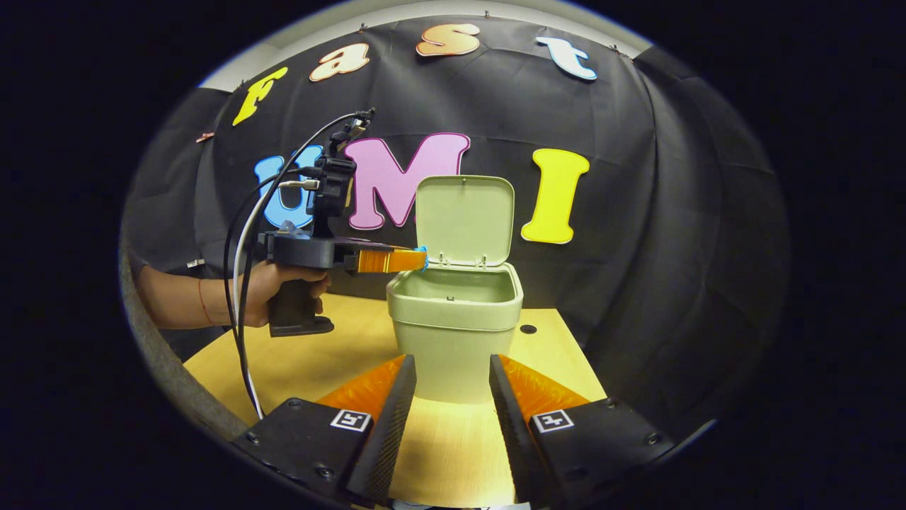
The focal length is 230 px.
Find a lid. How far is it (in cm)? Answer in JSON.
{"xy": [463, 202], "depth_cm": 42.7}
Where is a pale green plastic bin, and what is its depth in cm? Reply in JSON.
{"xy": [454, 303], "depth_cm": 28.9}
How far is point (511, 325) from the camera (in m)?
0.290
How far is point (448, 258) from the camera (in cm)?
48.4
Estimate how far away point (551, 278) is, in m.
0.685
